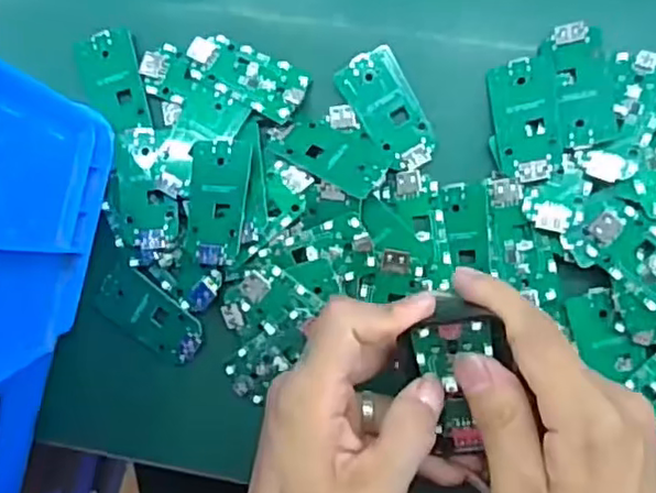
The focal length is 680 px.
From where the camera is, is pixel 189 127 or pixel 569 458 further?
pixel 189 127

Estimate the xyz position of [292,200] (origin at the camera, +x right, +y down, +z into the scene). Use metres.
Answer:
(-0.018, -0.023, 0.346)

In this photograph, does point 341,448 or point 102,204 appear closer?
point 341,448

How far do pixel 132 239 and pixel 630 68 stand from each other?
0.864 feet

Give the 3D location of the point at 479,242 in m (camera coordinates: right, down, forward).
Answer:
(0.075, -0.002, 0.337)

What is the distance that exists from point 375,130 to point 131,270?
0.149 m

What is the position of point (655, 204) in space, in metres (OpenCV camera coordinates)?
(0.153, -0.020, 0.315)

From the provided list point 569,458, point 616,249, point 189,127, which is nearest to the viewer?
point 569,458

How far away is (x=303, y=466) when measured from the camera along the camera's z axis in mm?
258

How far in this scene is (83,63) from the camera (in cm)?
36.9

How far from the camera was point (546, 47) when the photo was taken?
0.339 metres

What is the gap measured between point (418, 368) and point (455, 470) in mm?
54

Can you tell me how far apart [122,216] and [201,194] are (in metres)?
0.048

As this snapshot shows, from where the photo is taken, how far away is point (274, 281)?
340 mm

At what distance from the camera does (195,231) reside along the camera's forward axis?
34.2cm

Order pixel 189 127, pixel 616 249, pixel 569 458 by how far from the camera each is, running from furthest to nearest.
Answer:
1. pixel 189 127
2. pixel 616 249
3. pixel 569 458

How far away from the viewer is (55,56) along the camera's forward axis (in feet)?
1.216

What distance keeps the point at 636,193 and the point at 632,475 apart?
0.449 feet

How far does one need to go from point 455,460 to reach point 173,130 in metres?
0.217

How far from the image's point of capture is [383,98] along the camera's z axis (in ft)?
1.138

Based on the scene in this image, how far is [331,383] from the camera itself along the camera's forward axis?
25.9cm

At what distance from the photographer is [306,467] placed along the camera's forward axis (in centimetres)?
25.7
